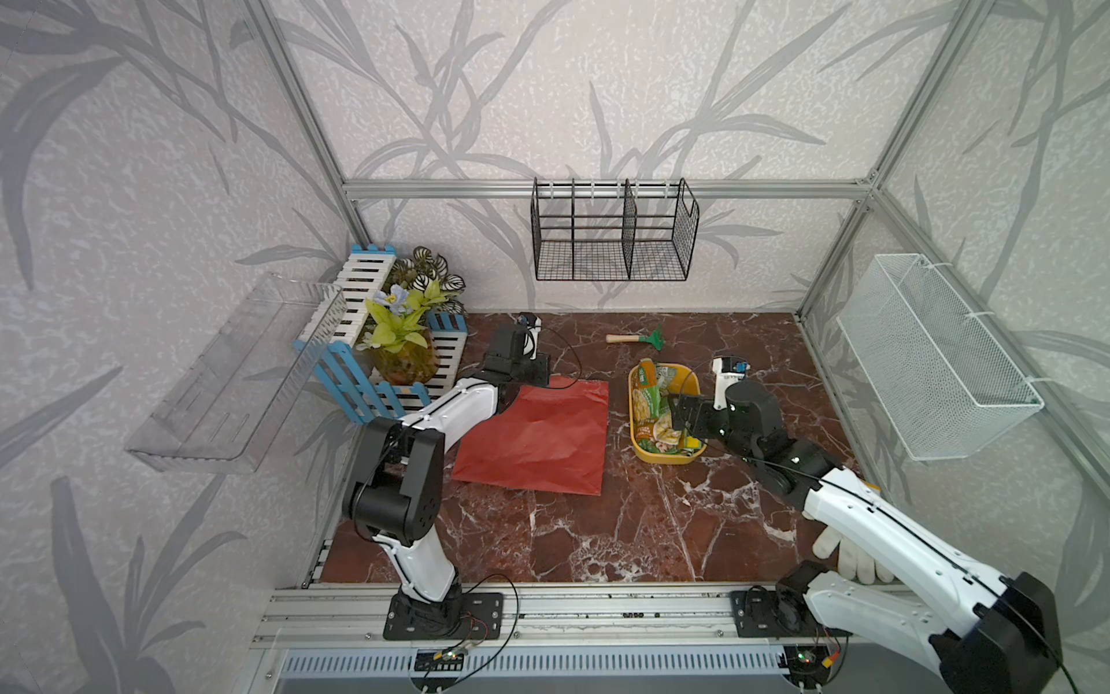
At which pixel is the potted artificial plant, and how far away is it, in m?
(403, 338), 0.850 m
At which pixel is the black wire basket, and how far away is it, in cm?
(582, 229), 106.1 cm
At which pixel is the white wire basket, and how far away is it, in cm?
(955, 395), 63.0 cm
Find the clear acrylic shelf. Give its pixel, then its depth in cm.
(219, 417), 65.2 cm
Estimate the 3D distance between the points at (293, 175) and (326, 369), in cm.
38.5
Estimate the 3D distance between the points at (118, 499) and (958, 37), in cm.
143.9
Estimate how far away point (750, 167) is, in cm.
95.7
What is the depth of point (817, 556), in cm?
81.6
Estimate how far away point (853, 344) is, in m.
0.884
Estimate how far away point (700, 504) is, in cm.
88.2
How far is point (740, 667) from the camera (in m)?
0.707
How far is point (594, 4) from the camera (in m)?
0.730
